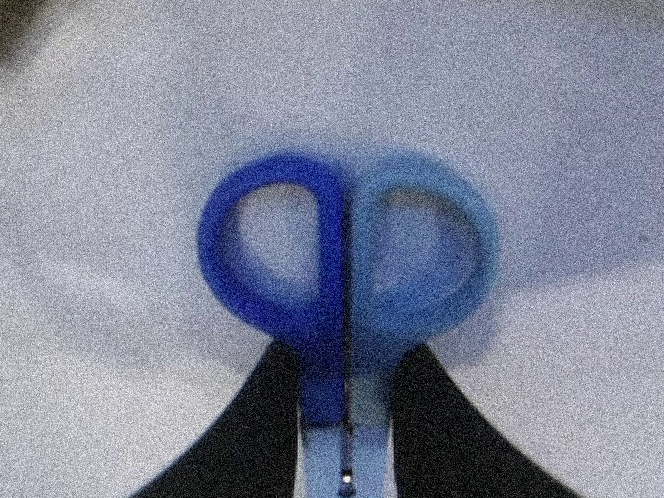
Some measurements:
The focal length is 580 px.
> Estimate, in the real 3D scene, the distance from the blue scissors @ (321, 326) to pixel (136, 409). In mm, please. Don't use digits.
fifty-seven millimetres
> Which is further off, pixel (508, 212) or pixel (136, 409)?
pixel (136, 409)
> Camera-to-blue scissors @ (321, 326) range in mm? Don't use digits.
one hundred ten millimetres
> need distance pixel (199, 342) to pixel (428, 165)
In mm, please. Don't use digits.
sixty-two millimetres
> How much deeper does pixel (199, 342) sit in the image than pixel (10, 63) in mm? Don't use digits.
twenty-eight millimetres
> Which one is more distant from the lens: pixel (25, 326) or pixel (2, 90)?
pixel (25, 326)
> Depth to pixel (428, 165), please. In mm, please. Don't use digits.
ninety-nine millimetres
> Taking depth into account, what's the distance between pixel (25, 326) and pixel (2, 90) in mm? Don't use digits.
fifty-two millimetres
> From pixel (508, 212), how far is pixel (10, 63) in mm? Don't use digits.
eighty-eight millimetres
